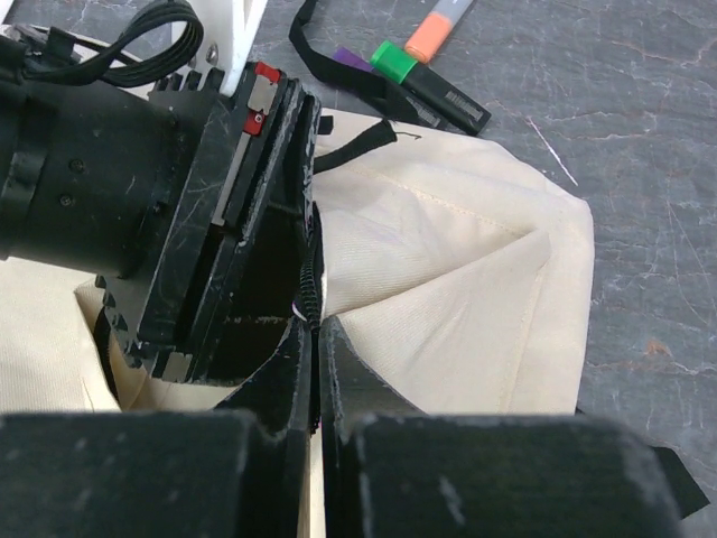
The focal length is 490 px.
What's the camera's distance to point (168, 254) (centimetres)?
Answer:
~12.8cm
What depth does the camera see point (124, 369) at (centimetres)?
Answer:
~22.0cm
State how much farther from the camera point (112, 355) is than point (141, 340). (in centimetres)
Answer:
~8.7cm
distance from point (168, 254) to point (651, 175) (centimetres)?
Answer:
~40.7cm
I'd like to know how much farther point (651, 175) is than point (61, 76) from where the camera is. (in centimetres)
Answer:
~29.0cm
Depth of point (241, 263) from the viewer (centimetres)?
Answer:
~14.0cm
